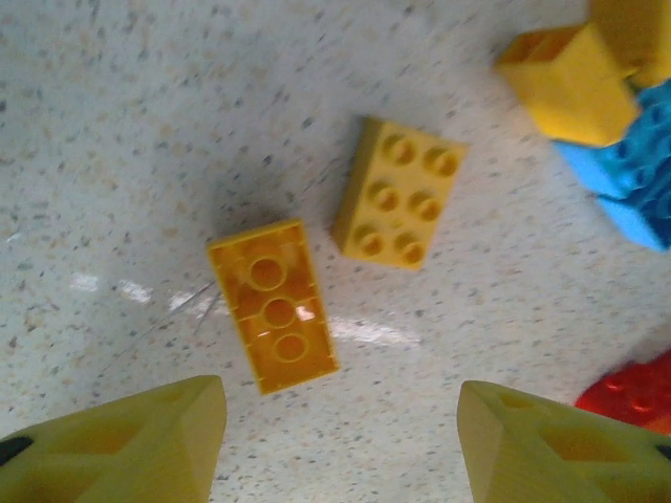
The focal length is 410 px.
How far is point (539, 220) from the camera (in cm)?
18.0
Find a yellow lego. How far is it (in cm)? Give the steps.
Position in the image: (402, 178)
Endpoints: (378, 262), (418, 131)
Span in pixels = √((418 - 378)² + (262 - 131)²) = 137 px
Real span ≈ 4.6 cm
Depth = focal length · real span / span in pixels = 410 · 4.6 / 137 = 13.8 cm
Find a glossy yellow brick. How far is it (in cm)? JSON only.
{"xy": [562, 72], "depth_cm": 12.3}
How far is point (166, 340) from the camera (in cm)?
16.0
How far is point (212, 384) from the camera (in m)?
0.09
